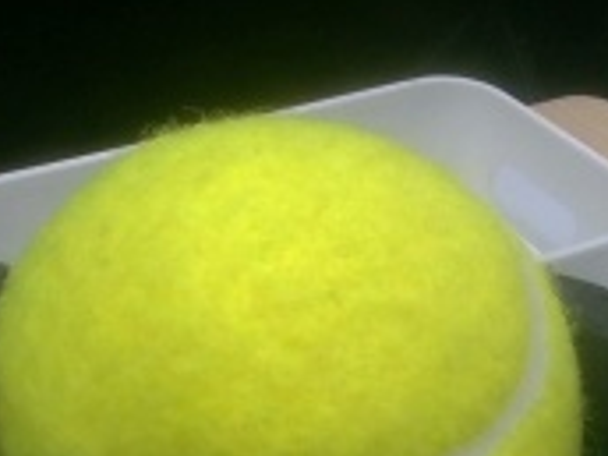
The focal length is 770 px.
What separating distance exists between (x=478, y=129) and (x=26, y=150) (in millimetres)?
967

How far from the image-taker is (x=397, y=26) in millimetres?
1370

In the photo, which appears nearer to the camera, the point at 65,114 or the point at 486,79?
the point at 65,114

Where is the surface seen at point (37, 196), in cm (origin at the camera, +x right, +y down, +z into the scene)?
(-8.1, -1.0, 22.6)

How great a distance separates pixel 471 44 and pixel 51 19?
2.620 feet

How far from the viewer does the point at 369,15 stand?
4.349 feet

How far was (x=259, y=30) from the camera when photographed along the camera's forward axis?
1.226m

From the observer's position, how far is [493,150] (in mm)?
286

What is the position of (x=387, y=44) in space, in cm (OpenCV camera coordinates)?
(13.8, -31.8, 138.5)

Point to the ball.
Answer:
(273,408)

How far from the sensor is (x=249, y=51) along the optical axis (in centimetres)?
123.8

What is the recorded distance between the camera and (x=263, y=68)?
127.3 cm

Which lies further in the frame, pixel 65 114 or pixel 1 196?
pixel 65 114

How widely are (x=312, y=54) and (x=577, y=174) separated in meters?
1.091

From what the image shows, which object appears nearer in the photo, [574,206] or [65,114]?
[574,206]

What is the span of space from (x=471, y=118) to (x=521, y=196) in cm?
3.3

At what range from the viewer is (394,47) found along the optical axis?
4.580ft

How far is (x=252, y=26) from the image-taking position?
1.214 metres
